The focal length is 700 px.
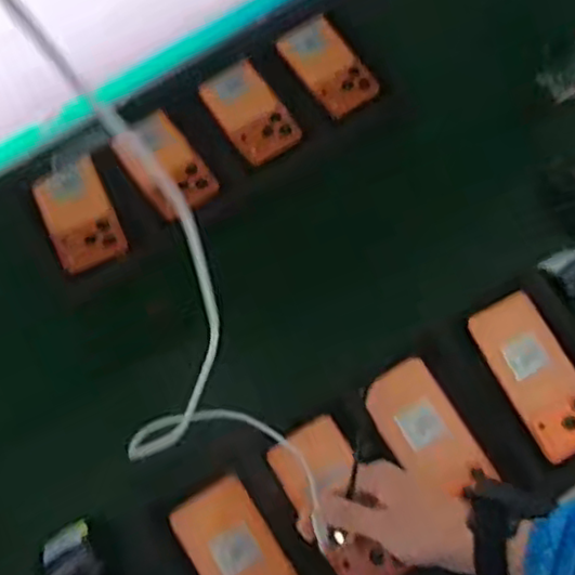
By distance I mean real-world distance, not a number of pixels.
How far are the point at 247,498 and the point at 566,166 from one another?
0.548 meters

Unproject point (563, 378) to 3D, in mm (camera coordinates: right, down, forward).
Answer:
(278, 92, 730)

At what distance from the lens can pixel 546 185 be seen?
2.887ft

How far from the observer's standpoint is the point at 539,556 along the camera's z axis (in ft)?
1.587

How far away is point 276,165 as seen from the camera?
2.709ft

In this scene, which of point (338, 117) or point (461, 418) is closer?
point (461, 418)

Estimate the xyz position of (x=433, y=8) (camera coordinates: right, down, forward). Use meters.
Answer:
(0.176, -0.338, 0.862)

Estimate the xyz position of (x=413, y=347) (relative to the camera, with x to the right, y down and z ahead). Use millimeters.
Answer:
(130, 62, 740)

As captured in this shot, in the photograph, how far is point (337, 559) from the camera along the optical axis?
2.193 ft

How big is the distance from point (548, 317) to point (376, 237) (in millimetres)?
197

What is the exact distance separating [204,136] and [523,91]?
400mm

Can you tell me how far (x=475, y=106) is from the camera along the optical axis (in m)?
0.898

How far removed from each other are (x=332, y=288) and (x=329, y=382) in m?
0.104

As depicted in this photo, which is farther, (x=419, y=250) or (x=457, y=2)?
(x=457, y=2)

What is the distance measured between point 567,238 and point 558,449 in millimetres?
280

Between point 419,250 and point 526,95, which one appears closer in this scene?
point 419,250

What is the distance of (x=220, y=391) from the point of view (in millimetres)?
711

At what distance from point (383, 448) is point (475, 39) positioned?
1.675ft

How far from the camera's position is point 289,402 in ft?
2.355

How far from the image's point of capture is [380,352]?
738mm

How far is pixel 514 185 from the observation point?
2.914ft
